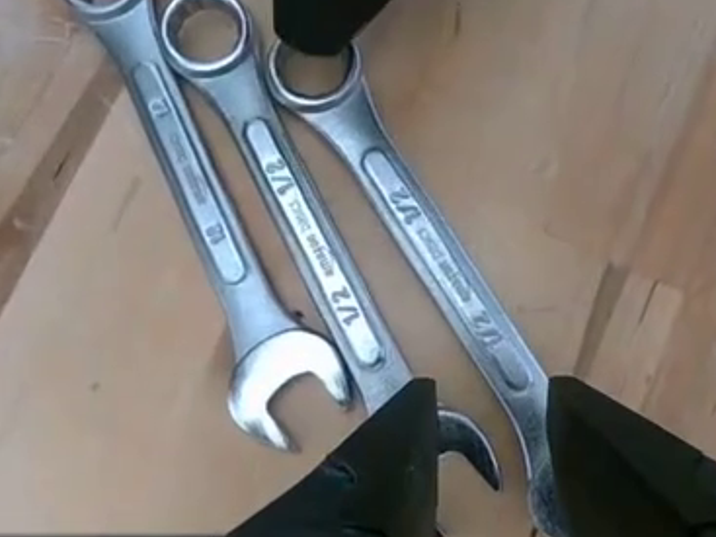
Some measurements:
**Question:** How far does point (153, 330) lie from the point of view of this shot?
**Answer:** From the viewpoint of this photo, point (153, 330) is 5.5 inches away.

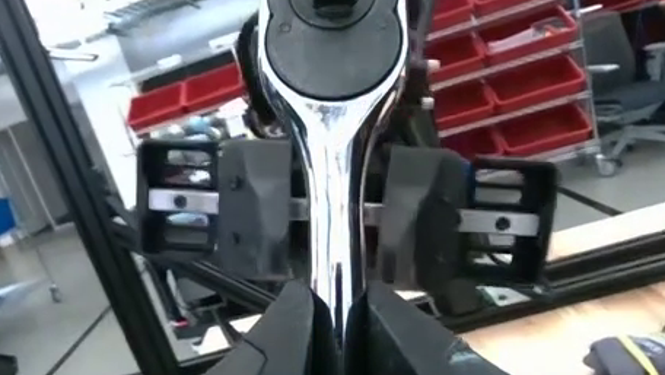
**Question:** How far does point (540, 88) lie from the point of view of this shot?
**Answer:** From the viewpoint of this photo, point (540, 88) is 128.9 inches away.

